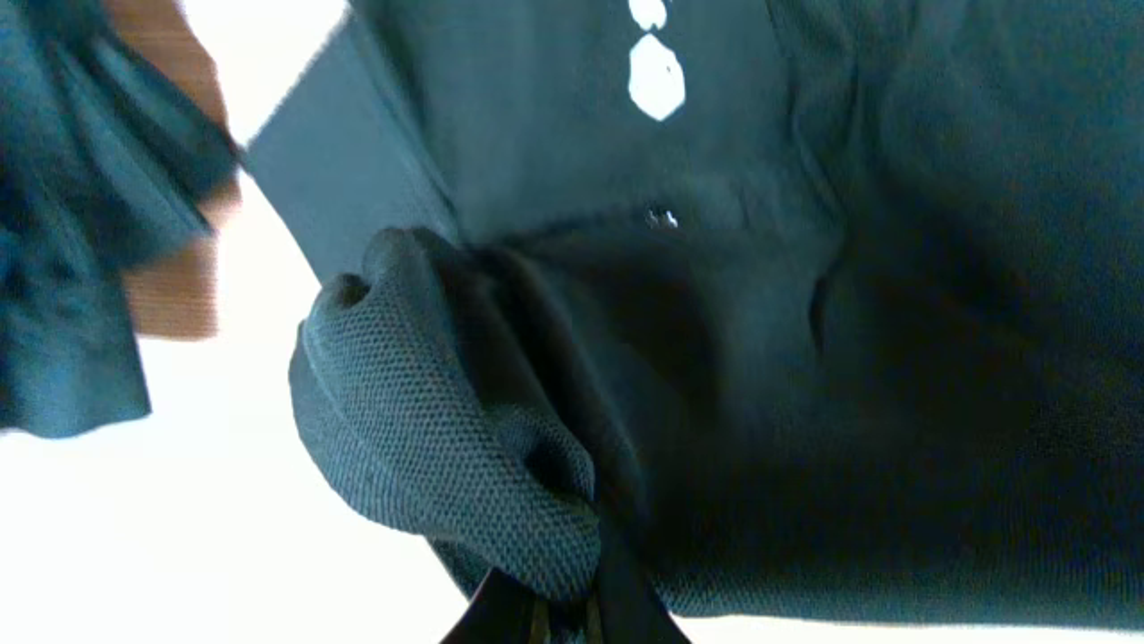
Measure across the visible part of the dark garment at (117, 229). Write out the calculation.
Actual span ≈ 13.1 cm
Edges: (117, 40), (117, 421)
Span in the image = 421 − 40 = 381 px
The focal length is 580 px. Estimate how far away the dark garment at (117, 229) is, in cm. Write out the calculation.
Distance from the camera = focal length × actual span / span in the image = 580 × 13.1 / 381 = 19.9 cm
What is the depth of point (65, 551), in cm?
28.1
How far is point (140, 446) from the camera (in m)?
0.27
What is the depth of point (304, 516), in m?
0.29
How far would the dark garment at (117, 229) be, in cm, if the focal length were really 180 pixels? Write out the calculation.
Distance from the camera = focal length × actual span / span in the image = 180 × 13.1 / 381 = 6.2 cm
